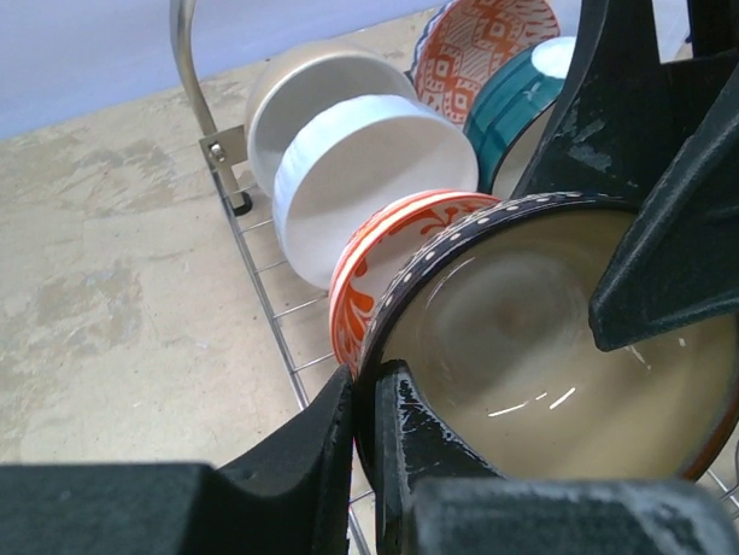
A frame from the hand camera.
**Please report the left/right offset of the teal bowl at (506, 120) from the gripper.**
To line the gripper up with the teal bowl at (506, 120), it needs to move 62 millimetres right.

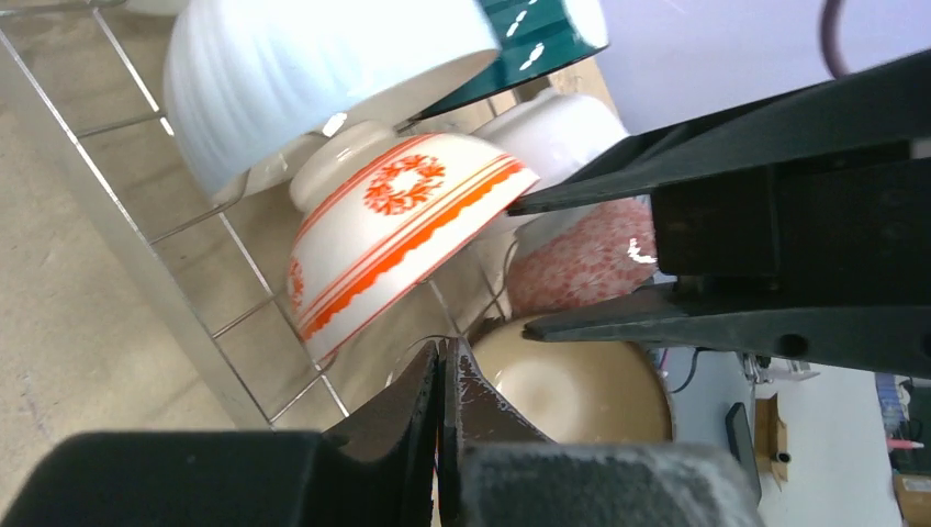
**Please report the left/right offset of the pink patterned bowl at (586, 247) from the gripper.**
To line the gripper up with the pink patterned bowl at (586, 247), it needs to move 64 millimetres right.

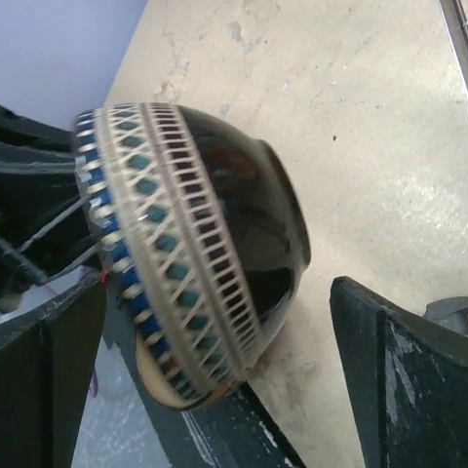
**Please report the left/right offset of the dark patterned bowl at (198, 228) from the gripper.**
To line the gripper up with the dark patterned bowl at (198, 228), it needs to move 5 millimetres left.

